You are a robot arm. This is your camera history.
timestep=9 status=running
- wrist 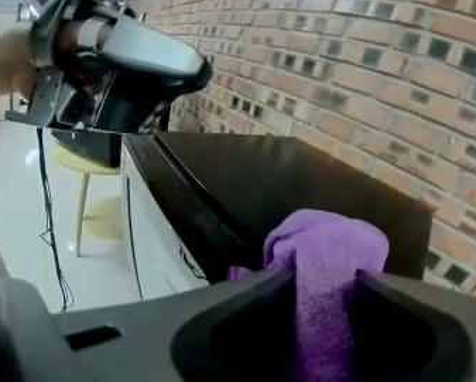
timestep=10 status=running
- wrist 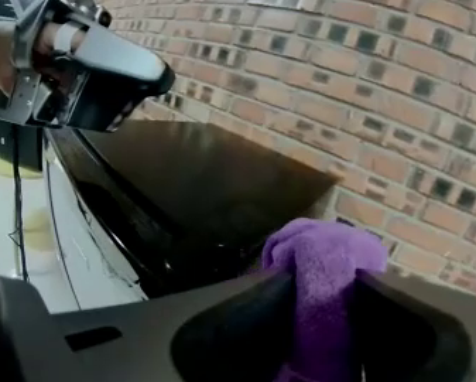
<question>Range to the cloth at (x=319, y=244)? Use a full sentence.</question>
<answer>Along the camera's viewing axis, the cloth at (x=319, y=244) is 10.1 cm out.</answer>
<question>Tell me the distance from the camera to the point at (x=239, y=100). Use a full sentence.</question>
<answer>The camera is separated from the point at (x=239, y=100) by 55.7 cm.</answer>
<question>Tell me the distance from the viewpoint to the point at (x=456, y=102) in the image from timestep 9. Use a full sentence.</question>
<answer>The image puts the point at (x=456, y=102) in the image from timestep 9 at a depth of 23.0 cm.</answer>
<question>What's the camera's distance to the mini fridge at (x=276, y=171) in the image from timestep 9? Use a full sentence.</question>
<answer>Seen from the camera, the mini fridge at (x=276, y=171) in the image from timestep 9 lies at a depth of 33.2 cm.</answer>
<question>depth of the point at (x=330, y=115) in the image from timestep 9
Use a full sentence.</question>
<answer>The point at (x=330, y=115) in the image from timestep 9 has a depth from the camera of 46.7 cm.</answer>
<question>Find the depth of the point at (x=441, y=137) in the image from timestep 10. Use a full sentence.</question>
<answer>The z-distance from the camera to the point at (x=441, y=137) in the image from timestep 10 is 28.0 cm.</answer>
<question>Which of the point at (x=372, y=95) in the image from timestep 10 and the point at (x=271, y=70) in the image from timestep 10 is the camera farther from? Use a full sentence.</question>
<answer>Depth comparison of the point at (x=372, y=95) in the image from timestep 10 and the point at (x=271, y=70) in the image from timestep 10: the farther is the point at (x=271, y=70) in the image from timestep 10.</answer>
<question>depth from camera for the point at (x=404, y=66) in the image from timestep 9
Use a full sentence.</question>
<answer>The estimated depth of the point at (x=404, y=66) in the image from timestep 9 from the camera is 29.6 cm.</answer>
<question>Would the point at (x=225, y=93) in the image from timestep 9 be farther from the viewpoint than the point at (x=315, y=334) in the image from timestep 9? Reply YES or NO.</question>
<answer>YES</answer>
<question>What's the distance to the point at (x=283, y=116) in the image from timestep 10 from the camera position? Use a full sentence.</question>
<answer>The point at (x=283, y=116) in the image from timestep 10 is at a depth of 48.9 cm.</answer>
